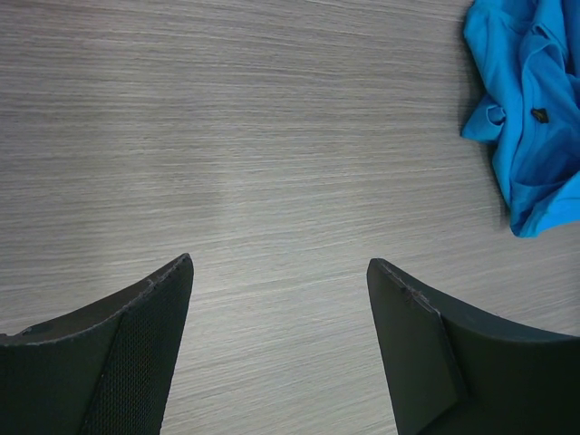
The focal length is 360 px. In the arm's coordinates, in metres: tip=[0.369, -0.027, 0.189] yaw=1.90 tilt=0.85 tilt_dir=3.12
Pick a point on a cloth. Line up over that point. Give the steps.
Cloth: at (522, 41)
Going straight down, the gripper lands at: (211, 223)
Offset right in the picture ≈ 0.325 m
Offset up in the picture ≈ 0.189 m
Picture right, in the arm's axes = (cos(yaw), sin(yaw)) = (cos(1.90), sin(1.90)) = (-0.323, 0.946)
Picture up, in the arm's axes = (-sin(yaw), cos(yaw)) = (-0.946, -0.323)
Move = offset right * picture right + offset up * picture up = 0.325 * (-0.323, 0.946) + 0.189 * (-0.946, -0.323) = (-0.284, 0.246) m
Goal = tip + move = (0.369, -0.027) + (-0.284, 0.246) = (0.085, 0.219) m
Length of the move = sqrt((-0.284)^2 + 0.246^2) = 0.376 m
Lined up to begin with (within 0.02 m)? 0.376 >= 0.02, so no
